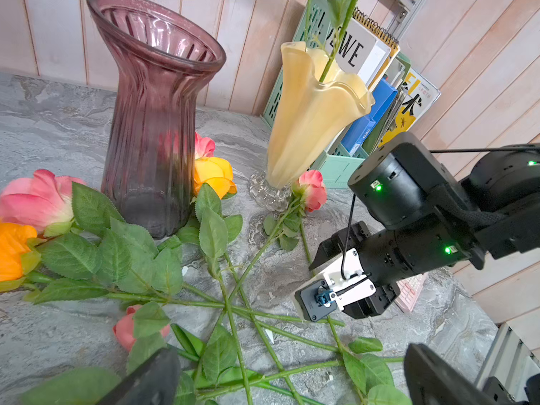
Looking from the camera, on which side of the yellow vase at <317, 107> would you fail to find the purple vase at <170, 58>, left or right?
Answer:
Right
If the arm carries something sideways from the green flower stem at <263, 335> to the purple vase at <170, 58>, which direction does it move across the picture, right or left?
Answer:
Left
With depth measured from the camera, does `depth(the purple vase at <170, 58>) < depth(the green flower stem at <263, 335>)` hold?
Answer:
Yes
